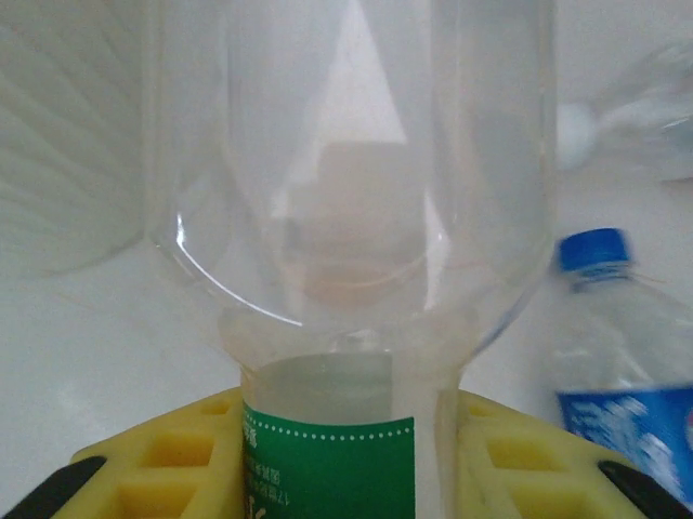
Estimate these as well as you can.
Q: Check if the green label at (336, 467) is closer to camera than the blue-capped bottle at (617, 368).
A: yes
Q: Check if the spot at (577, 340) is closer to camera than the spot at (653, 263).
A: yes
Q: Check if the spot at (617, 329) is closer to camera than the spot at (29, 322).
A: yes
Q: Check if the spot at (588, 80) is closer to camera than the spot at (251, 411).
A: no
Q: how far between the spot at (29, 322) and the blue-capped bottle at (617, 368)
Give it in mm. Roughly is fine. Don't use digits.
A: two hundred ninety-eight millimetres
Q: From the camera, how far is the spot at (534, 381) in mm? Roughly is fine. Don't use digits.
A: two hundred seventeen millimetres
Q: how far is the green label at (336, 467) from the spot at (653, 263) in real life
Give it in mm. Roughly is fine. Don't use digits.
A: two hundred thirty-eight millimetres
